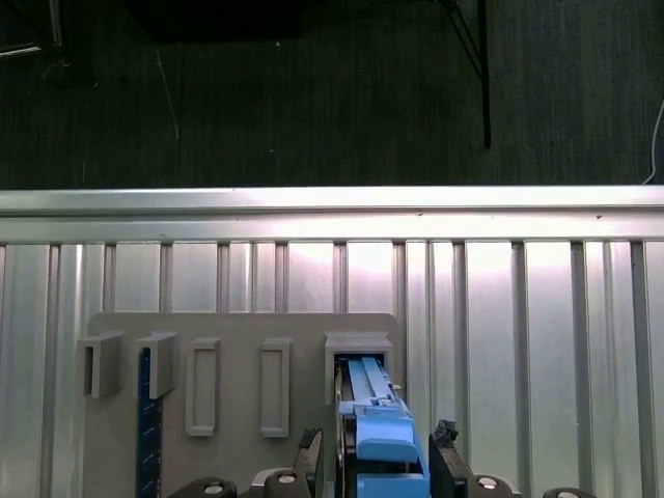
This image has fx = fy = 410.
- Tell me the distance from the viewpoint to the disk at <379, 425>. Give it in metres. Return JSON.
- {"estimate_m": 0.120}
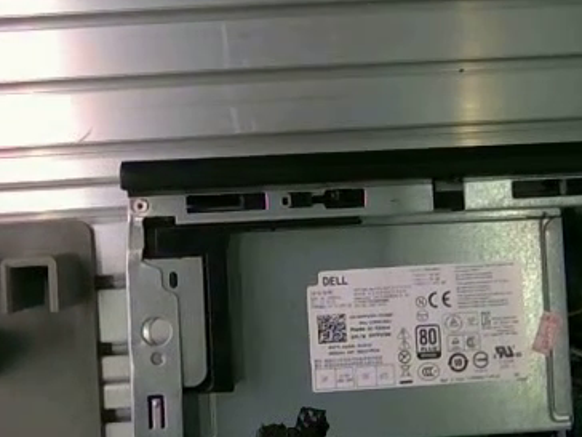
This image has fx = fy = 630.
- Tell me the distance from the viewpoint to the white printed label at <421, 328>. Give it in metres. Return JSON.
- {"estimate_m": 0.228}
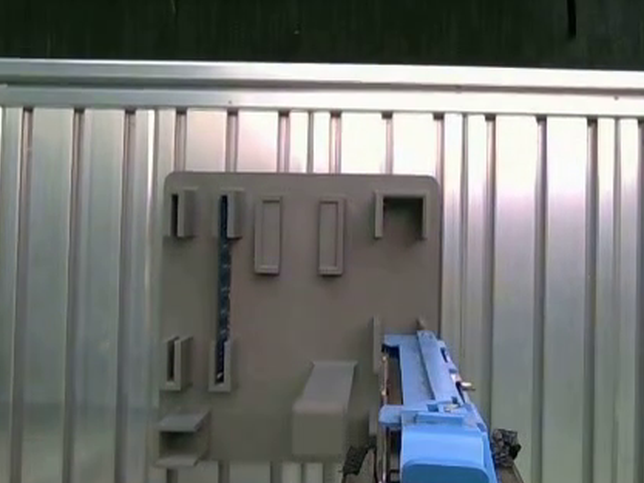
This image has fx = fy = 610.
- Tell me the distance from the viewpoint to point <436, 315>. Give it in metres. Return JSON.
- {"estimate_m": 0.456}
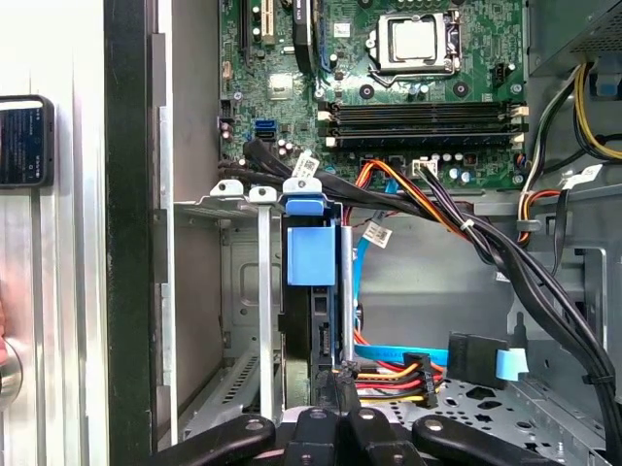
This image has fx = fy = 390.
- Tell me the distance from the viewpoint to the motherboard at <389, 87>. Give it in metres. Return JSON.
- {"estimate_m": 0.308}
